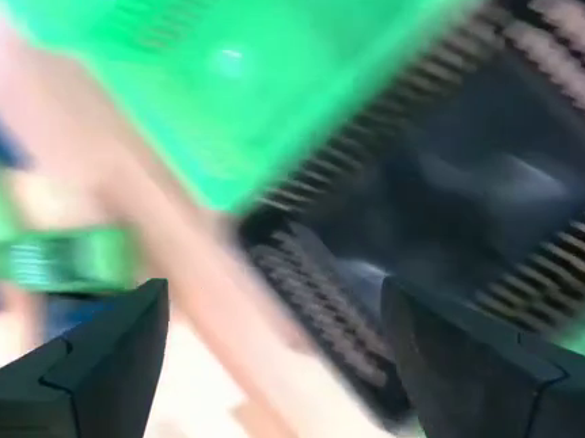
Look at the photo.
**Within the frame, could more equal-width items be lined up side by side to the left of the black basket at x=483, y=193 than to its right?**
Yes.

**Suppose two copies of the black basket at x=483, y=193 slid sideways at the same speed in opposite directions. Which way, left or right, is the one that exits the photo last going?**
Left.

